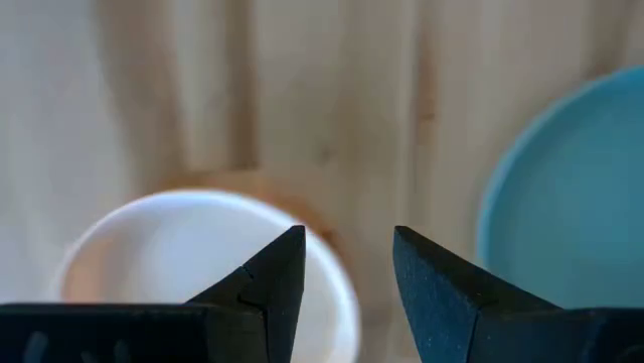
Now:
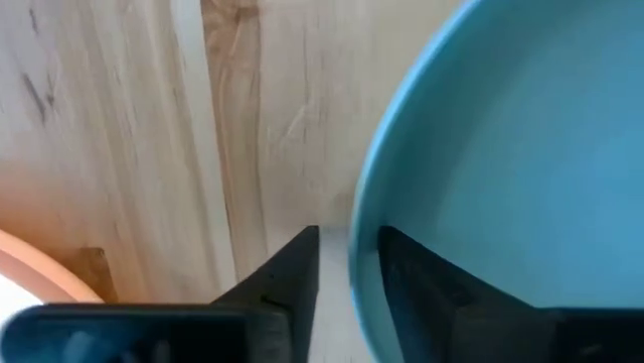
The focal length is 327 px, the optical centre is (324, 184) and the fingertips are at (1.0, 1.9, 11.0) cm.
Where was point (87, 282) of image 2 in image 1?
[328, 247]
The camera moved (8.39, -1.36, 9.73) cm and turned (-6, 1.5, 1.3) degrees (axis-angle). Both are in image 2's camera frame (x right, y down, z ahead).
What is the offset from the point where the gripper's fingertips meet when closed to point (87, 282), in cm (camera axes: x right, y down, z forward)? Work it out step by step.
In image 1: (328, 247)
Lens distortion: small
Corrected for the turn = (328, 247) rotated by (6, -1.5, -1.3) degrees = (320, 212)
Shift in x = 320 - 87 = 233 px
Pixels from centre = 320 - 324 = -4 px
Depth = (focal length * move right - pixels from centre * move ahead) / shift = (327 * 8.39 - (-4) * 9.73) / 233 = (2743.53 - (-38.92)) / 233 = 2782.45 / 233 = 11.9 cm
Right of the camera = (x - centre x) * depth / focal length = (87 - 324) * 11.9 / 327 = -8.6 cm
Down from the camera = (y - centre y) * depth / focal length = (282 - 184) * 11.9 / 327 = 3.6 cm
Offset = (right, down, depth) - fingertips = (-8.6, 3.6, 11.9) - (1.0, 1.9, 11.0) = (-9.6, 1.7, 0.9) cm
If I closed now, would that point be between the fingertips? no
